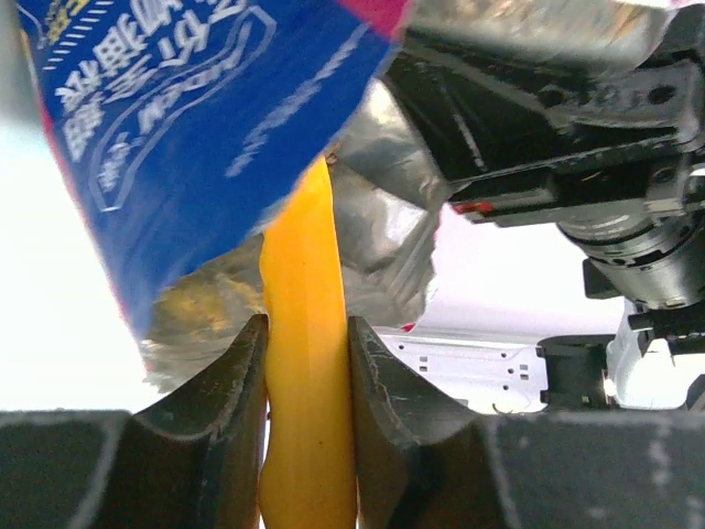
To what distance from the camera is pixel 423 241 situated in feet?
0.77

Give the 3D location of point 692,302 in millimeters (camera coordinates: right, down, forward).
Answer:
(172, 19, 250)

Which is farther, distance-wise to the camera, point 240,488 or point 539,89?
point 539,89

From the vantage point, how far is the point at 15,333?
0.672ft

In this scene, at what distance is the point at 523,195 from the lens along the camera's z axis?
0.20 m

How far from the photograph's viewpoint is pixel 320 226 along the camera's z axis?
13.6cm

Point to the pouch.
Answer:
[182,122]

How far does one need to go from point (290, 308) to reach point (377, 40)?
2.63 inches

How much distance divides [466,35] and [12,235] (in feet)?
0.68

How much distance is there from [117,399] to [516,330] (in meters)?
0.74

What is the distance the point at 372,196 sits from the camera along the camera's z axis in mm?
219

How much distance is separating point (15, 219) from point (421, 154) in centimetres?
18.6

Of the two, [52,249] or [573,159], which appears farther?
[52,249]

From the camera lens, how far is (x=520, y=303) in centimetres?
84.3

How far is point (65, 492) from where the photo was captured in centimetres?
2.9

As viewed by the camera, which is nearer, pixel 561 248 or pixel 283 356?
pixel 283 356

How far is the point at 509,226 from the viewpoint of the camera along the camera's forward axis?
0.22 meters

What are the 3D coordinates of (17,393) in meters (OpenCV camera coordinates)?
(-0.156, 0.060, 0.208)
